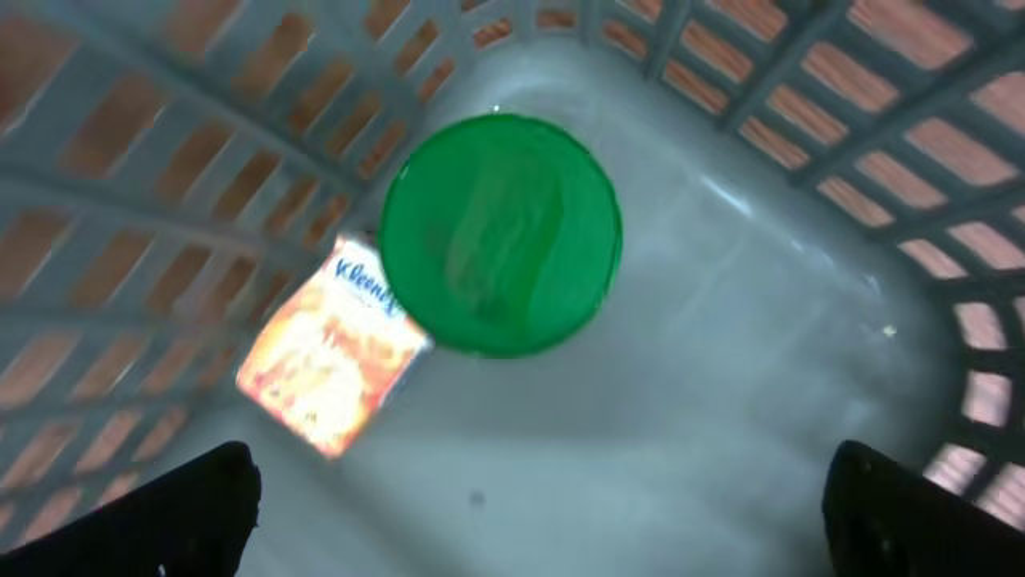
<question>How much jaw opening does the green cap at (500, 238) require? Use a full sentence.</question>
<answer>The physical width of the green cap at (500, 238) comes out to 6.8 cm.</answer>
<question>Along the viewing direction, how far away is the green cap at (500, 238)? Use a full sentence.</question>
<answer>From where the picture was taken, the green cap at (500, 238) is about 14.6 cm away.</answer>
